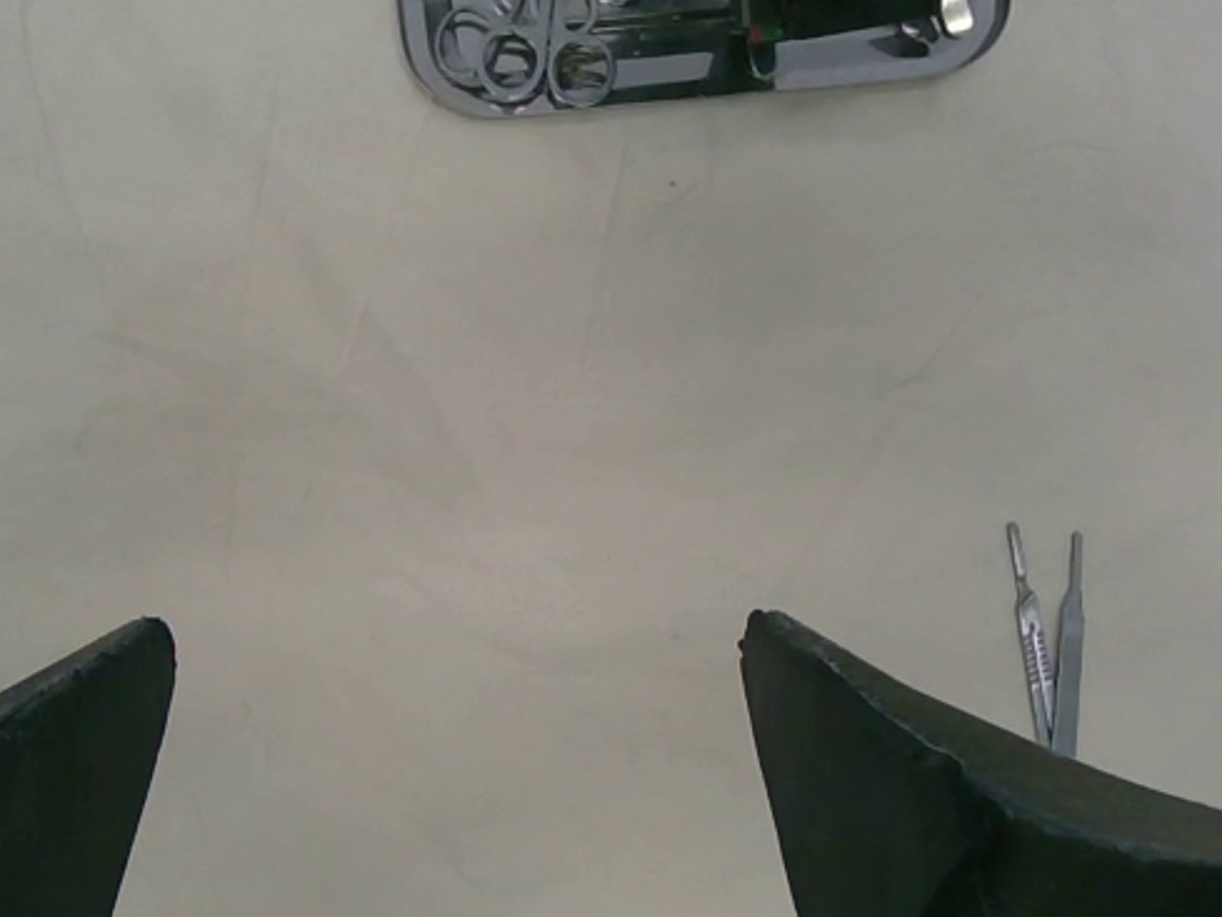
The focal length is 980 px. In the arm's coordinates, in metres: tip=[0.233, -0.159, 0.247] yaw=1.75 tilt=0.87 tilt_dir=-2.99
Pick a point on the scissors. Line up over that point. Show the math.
Scissors: pixel (538, 48)
Spot straight below the gripper: (460, 544)
Offset right in the picture: about 0.029 m
Offset up in the picture: about 0.196 m
Picture right, in the arm's axes = (cos(yaw), sin(yaw)) = (cos(1.75), sin(1.75)) = (-0.178, 0.984)
Picture up, in the arm's axes = (-sin(yaw), cos(yaw)) = (-0.984, -0.178)
Move = offset right * picture right + offset up * picture up = 0.029 * (-0.178, 0.984) + 0.196 * (-0.984, -0.178) = (-0.198, -0.006) m
New position = tip + move = (0.233, -0.159) + (-0.198, -0.006) = (0.035, -0.165) m
Distance to move = sqrt((-0.198)^2 + (-0.006)^2) = 0.198 m
Lined up already (within 0.02 m)? 0.198 >= 0.02, so no
